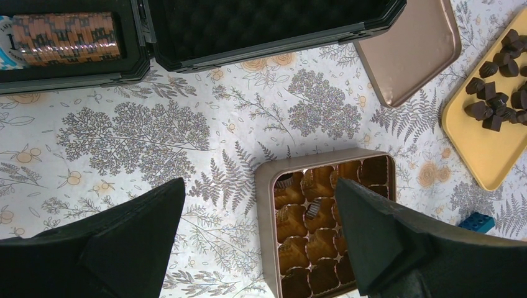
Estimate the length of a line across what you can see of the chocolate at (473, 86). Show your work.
True size ≈ 3.3 cm
Edge pixels: (467, 93), (481, 79)
Apparent size = √((481 - 467)² + (93 - 79)²) = 20 px
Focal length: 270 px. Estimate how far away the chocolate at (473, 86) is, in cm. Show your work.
Depth = focal length × true size / apparent size = 270 × 3.3 / 20 = 44.5 cm
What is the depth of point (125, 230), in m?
0.085
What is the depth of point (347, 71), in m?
0.383
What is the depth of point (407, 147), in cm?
44.1
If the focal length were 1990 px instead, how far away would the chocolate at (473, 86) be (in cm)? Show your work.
Depth = focal length × true size / apparent size = 1990 × 3.3 / 20 = 328.4 cm
